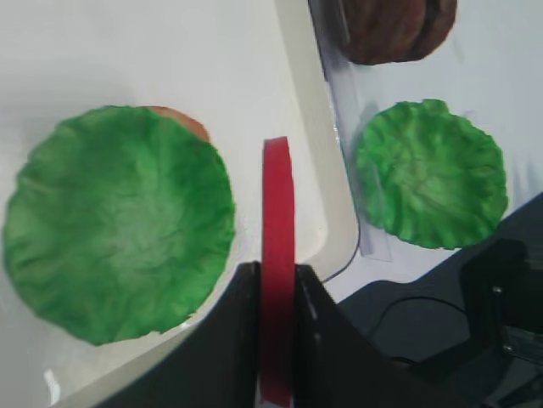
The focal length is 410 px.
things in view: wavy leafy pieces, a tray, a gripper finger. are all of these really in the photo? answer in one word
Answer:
yes
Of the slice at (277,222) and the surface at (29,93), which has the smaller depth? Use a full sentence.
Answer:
Checking the slice at (277,222) against the surface at (29,93), the one with less depth is the slice at (277,222).
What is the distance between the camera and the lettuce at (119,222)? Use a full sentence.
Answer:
The estimated depth of the lettuce at (119,222) from the camera is 21.6 centimeters.
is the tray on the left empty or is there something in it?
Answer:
it has something in it.
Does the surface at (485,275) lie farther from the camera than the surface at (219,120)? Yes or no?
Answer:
yes
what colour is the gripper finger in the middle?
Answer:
the gripper finger is red.
